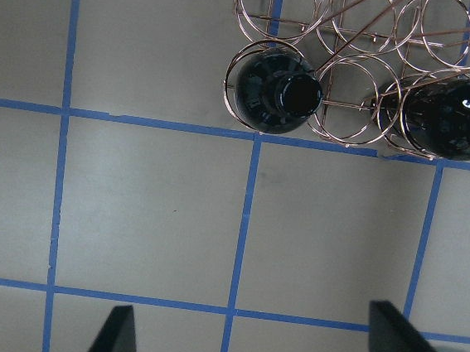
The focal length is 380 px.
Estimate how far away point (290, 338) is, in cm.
52.7
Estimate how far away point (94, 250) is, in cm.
50.8
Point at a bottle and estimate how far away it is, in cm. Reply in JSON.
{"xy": [278, 91], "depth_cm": 23.2}
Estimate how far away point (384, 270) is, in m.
0.514
